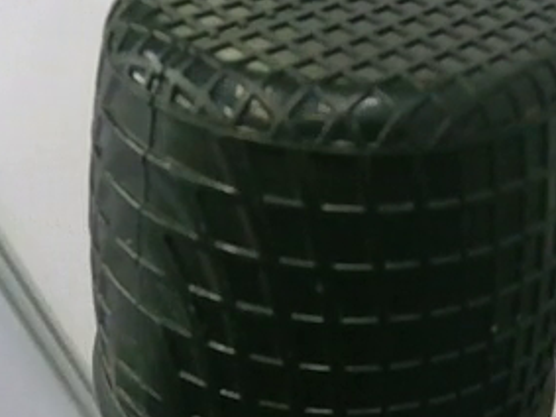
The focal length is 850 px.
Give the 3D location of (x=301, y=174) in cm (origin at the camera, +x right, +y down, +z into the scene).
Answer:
(0.2, -0.2, 5.5)

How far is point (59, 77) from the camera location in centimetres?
86.6

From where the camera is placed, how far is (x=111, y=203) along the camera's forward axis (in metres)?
0.064

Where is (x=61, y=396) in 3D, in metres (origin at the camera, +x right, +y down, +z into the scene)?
(-0.264, 0.232, 1.049)

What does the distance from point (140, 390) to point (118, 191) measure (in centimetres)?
1.8

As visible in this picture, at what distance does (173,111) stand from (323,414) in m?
0.025

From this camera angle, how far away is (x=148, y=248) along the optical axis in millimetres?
62

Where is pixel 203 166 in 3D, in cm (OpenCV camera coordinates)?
(-0.5, -0.3, 5.7)

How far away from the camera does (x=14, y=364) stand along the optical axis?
1.005 m

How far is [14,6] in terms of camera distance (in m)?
0.847

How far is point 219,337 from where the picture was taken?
0.062m

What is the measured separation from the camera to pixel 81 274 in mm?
988

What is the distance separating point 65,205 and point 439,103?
36.36 inches

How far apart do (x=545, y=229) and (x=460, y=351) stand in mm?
11

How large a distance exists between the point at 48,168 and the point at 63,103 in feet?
0.280

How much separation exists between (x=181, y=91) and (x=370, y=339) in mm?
22

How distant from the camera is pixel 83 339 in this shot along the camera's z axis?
3.403 ft

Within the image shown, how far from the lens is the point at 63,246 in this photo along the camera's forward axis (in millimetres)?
978
